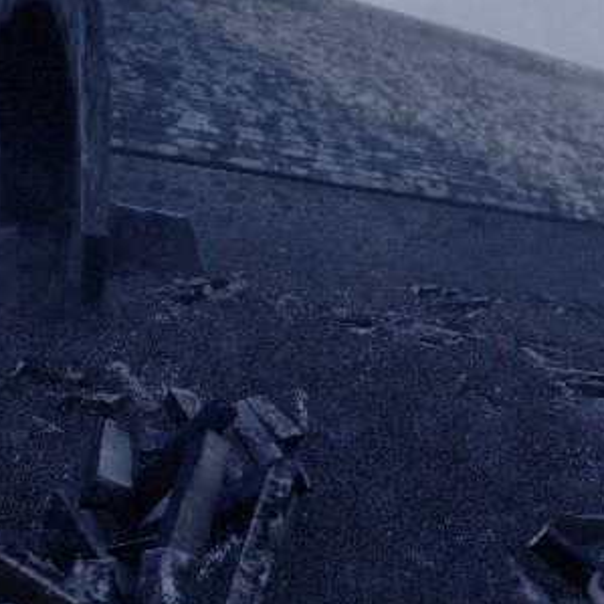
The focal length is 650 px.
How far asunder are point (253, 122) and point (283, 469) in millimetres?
13500

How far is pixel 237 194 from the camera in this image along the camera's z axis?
619 inches

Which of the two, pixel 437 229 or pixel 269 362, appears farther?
pixel 437 229

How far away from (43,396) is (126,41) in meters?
13.5

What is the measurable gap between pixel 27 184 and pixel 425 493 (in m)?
5.98

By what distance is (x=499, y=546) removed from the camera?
4.25 m

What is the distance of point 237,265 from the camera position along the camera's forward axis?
16.0m

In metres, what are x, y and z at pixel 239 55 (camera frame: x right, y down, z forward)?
(-1.58, -6.73, 18.00)

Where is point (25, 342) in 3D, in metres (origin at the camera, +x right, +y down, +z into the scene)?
(-2.96, 0.44, 7.57)

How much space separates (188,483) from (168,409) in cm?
158

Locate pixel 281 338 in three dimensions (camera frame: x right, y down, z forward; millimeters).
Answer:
(-215, 481, 8793)

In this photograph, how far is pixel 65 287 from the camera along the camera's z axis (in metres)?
8.39

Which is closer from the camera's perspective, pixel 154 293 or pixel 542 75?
pixel 154 293

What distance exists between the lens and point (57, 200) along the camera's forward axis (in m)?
8.16

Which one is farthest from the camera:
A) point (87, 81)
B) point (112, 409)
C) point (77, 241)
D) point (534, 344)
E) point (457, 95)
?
point (457, 95)

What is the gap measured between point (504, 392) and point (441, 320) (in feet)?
18.9

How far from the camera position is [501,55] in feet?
76.2

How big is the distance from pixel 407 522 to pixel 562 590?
1153 millimetres

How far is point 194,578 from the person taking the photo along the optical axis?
11.2 feet

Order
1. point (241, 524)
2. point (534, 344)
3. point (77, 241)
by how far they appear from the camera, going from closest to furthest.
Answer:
point (241, 524) < point (77, 241) < point (534, 344)

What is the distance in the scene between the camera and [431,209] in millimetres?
17035

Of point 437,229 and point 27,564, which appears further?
point 437,229

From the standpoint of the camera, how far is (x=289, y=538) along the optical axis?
3.72 metres
